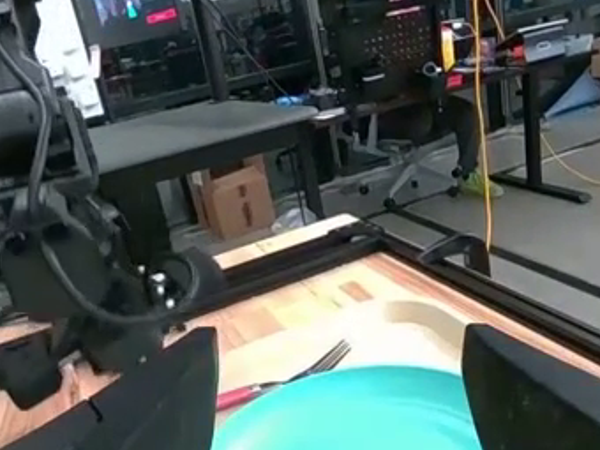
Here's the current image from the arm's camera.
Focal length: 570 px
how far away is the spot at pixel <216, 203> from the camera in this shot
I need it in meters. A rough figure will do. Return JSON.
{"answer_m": 3.3}
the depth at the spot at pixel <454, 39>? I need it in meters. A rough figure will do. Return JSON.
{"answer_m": 2.6}
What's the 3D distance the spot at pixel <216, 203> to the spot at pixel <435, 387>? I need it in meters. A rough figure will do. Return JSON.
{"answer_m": 3.0}
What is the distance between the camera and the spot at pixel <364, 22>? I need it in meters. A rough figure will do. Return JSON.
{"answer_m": 2.3}
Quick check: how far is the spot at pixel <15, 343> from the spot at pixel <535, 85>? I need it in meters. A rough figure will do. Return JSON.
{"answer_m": 3.1}
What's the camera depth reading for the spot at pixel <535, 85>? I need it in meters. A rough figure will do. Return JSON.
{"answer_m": 3.1}
